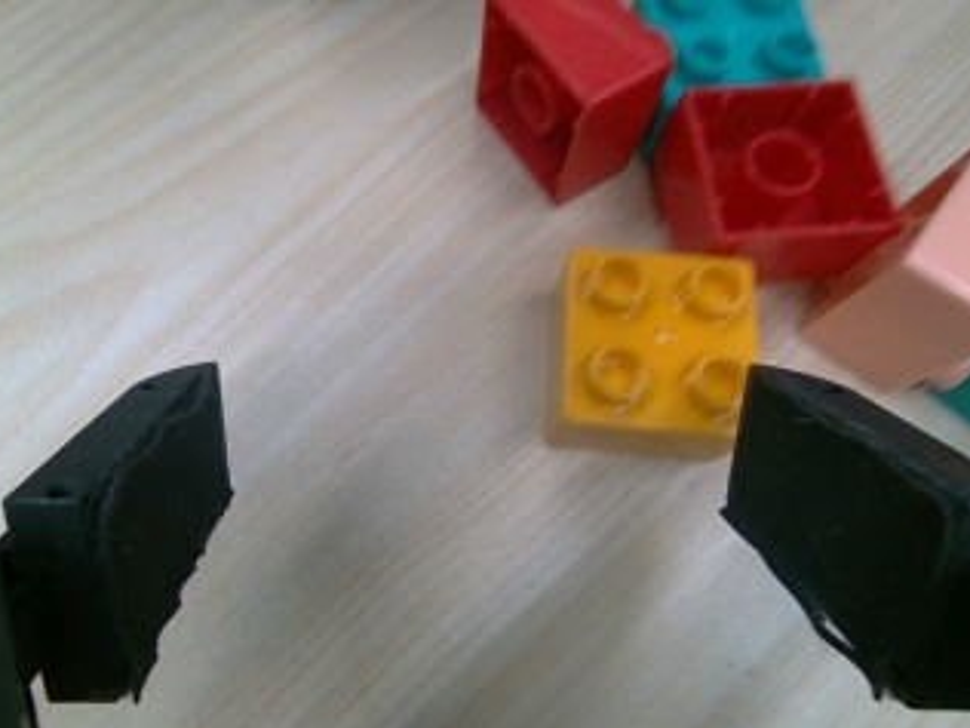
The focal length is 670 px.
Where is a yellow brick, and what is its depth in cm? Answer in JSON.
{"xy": [658, 348], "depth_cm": 11.0}
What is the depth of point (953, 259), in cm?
10.0
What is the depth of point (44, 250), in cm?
14.2
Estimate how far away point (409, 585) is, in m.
0.12
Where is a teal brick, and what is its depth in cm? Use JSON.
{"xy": [729, 38], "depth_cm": 12.7}
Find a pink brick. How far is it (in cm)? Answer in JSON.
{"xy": [968, 268], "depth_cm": 9.9}
